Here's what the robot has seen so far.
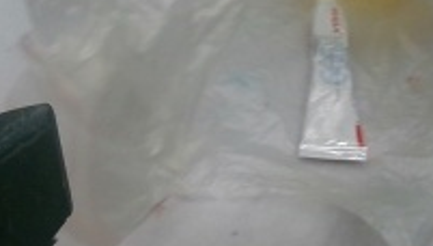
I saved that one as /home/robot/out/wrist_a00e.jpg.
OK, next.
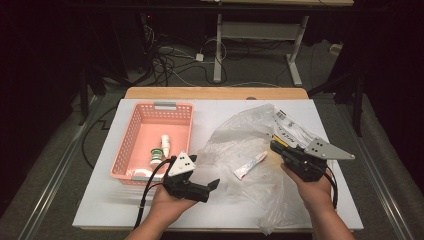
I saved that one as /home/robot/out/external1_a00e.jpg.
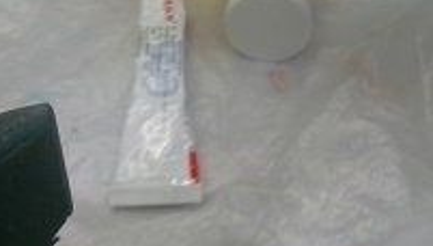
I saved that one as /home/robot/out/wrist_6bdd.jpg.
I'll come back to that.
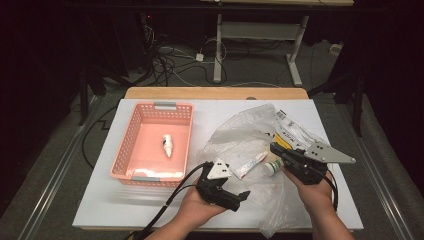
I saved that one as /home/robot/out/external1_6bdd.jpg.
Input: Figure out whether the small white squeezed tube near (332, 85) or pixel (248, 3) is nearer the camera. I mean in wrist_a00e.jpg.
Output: the small white squeezed tube near (332, 85)
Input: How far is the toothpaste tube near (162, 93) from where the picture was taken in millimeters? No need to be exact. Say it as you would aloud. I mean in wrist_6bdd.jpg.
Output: two hundred three millimetres
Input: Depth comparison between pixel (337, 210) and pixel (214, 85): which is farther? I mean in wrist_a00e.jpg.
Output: pixel (214, 85)
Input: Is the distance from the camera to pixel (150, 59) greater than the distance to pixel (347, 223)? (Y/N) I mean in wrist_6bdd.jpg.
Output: Y
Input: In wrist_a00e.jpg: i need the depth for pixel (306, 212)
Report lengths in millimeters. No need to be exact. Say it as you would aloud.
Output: two hundred twelve millimetres
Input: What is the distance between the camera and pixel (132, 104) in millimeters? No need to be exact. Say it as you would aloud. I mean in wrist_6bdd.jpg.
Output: two hundred two millimetres
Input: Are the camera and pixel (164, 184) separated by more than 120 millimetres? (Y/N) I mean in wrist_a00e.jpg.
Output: Y
